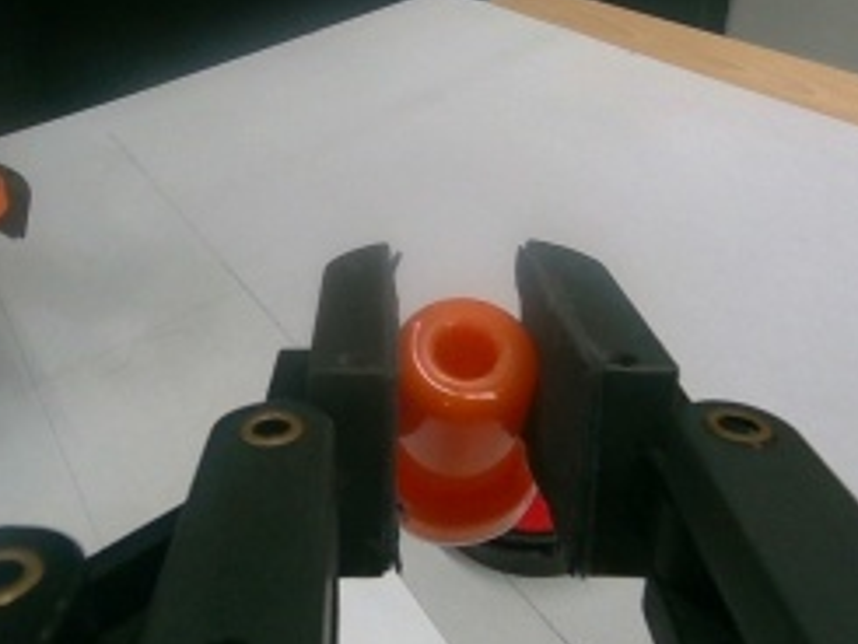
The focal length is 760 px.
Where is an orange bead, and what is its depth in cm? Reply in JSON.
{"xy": [467, 351], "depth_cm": 9.5}
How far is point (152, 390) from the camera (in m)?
0.289
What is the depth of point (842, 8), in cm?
153.6
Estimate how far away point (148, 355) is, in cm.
30.5
